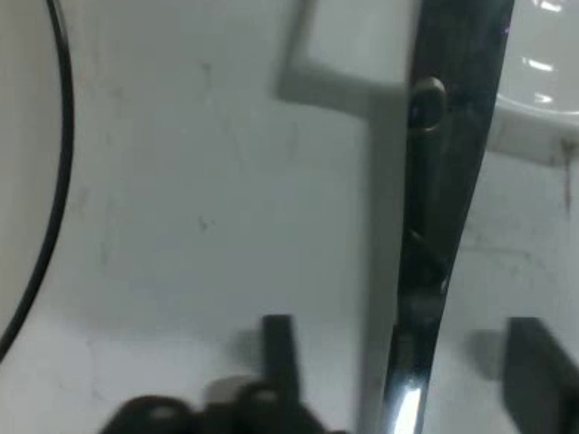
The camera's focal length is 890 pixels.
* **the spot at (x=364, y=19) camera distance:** 191 mm
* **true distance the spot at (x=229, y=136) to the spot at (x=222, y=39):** 22 mm
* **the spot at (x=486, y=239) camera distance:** 208 mm
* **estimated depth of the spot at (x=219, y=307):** 206 mm
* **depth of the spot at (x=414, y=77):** 190 mm
